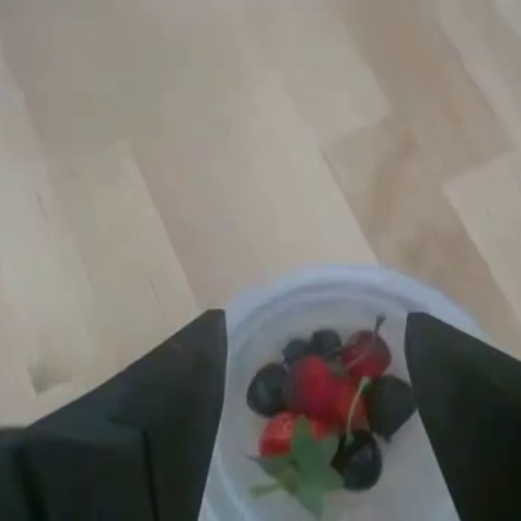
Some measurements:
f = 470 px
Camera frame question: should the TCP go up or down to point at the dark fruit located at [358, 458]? down
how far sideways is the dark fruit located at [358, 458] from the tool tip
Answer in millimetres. right 23 mm
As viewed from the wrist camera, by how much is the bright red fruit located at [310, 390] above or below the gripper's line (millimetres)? down 67 mm
